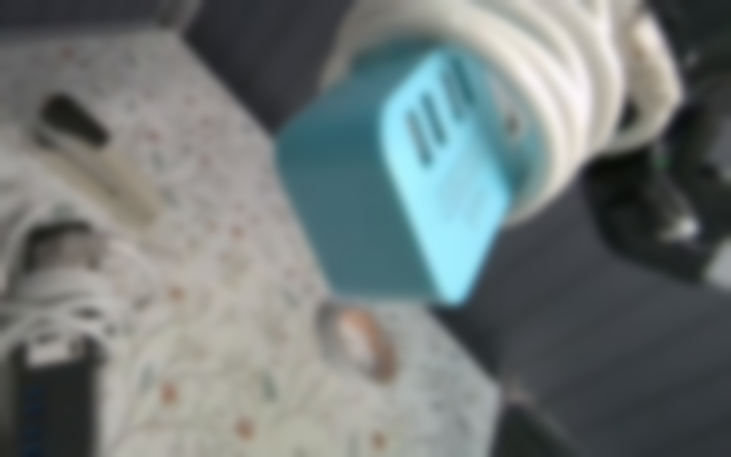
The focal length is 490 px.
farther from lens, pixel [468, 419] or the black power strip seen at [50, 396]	Pixel [468, 419].
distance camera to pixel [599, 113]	15 cm.
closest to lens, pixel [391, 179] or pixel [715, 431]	Pixel [391, 179].
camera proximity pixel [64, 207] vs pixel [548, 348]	Pixel [64, 207].
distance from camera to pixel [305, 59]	72 cm.
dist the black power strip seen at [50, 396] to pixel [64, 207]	18 cm.
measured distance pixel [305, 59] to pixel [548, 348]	51 cm.
